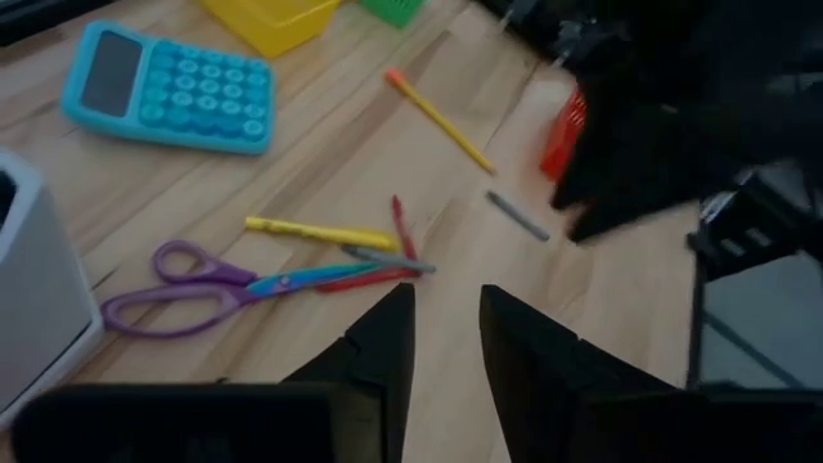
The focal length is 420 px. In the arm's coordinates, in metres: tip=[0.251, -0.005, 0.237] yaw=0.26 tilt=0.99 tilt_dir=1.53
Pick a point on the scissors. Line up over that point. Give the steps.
Scissors: pixel (224, 282)
Going straight down, the gripper lands at: (288, 432)
Error right in the image ~ -0.067 m
Error up in the image ~ 0.101 m
Image right, in the arm's axes = (cos(yaw), sin(yaw)) = (cos(0.26), sin(0.26)) = (0.966, 0.257)
Image up, in the arm's axes = (-sin(yaw), cos(yaw)) = (-0.257, 0.966)
Move = error right * image right + error up * image up = -0.067 * (0.966, 0.257) + 0.101 * (-0.257, 0.966) = (-0.091, 0.080) m
Goal = tip + move = (0.251, -0.005) + (-0.091, 0.080) = (0.160, 0.075) m
Distance to move = sqrt((-0.091)**2 + 0.080**2) = 0.121 m
Lined up before the move (within 0.02 m)? 0.121 >= 0.02, so no
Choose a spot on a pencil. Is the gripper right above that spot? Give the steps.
Pencil: pixel (395, 79)
Going straight down, the gripper lands at: (288, 432)
Error right in the image ~ 0.057 m
Error up in the image ~ 0.387 m
Image right, in the arm's axes = (cos(yaw), sin(yaw)) = (cos(0.26), sin(0.26)) = (0.966, 0.257)
Image up, in the arm's axes = (-sin(yaw), cos(yaw)) = (-0.257, 0.966)
Move = error right * image right + error up * image up = 0.057 * (0.966, 0.257) + 0.387 * (-0.257, 0.966) = (-0.044, 0.388) m
Goal = tip + move = (0.251, -0.005) + (-0.044, 0.388) = (0.207, 0.383) m
Distance to move = sqrt((-0.044)**2 + 0.388**2) = 0.390 m
Lined up (within 0.02 m)? 0.390 >= 0.02, so no
